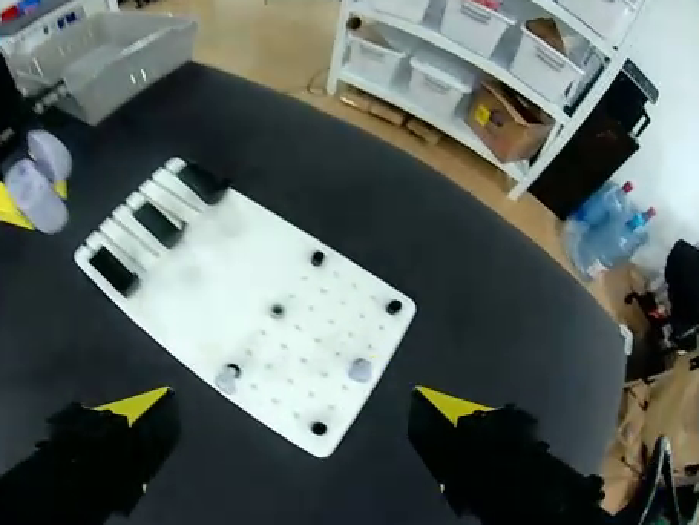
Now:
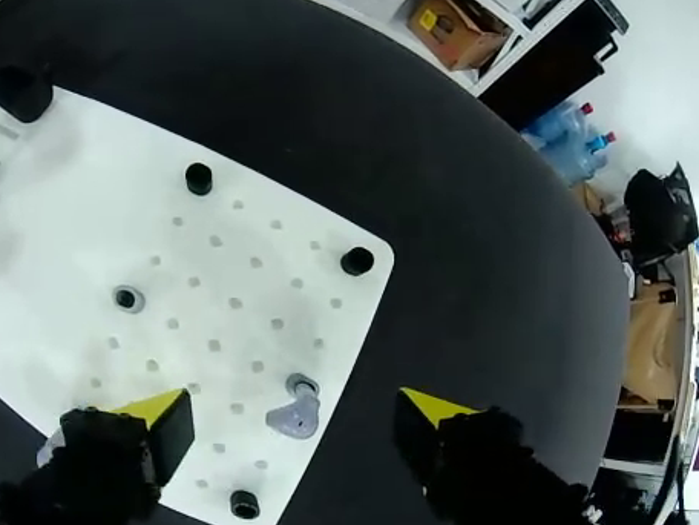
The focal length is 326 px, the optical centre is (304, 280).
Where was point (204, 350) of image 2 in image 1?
[312, 342]
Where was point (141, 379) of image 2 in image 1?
[276, 353]
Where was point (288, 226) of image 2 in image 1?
[360, 287]
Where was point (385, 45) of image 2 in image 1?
[425, 174]
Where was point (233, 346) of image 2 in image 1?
[327, 342]
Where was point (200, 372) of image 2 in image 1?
[308, 353]
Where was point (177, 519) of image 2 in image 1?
[270, 435]
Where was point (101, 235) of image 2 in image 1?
[262, 278]
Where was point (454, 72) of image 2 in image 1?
[507, 164]
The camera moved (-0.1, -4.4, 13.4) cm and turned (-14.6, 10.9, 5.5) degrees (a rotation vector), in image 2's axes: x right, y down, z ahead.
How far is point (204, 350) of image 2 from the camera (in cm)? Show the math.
In image 1: (312, 342)
Lens distortion: small
With the camera's turn undone = (312, 342) rotated by (14.6, -10.9, -5.5) degrees = (252, 260)
Parallax in y = 260 - 350 = -90 px
Pixels from centre = 260 - 280 = -20 px
Depth = (focal length · move down - pixels from centre · move ahead) / parallax = (326 · (-4.4) - (-20) · 13.4) / (-90) = (-1434.4 - (-268)) / (-90) = -1166.4 / (-90) = 13.0 cm
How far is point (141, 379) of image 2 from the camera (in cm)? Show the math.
In image 1: (276, 353)
Lens distortion: too large to triangulate
Depth by eye ≈ 11.8 cm
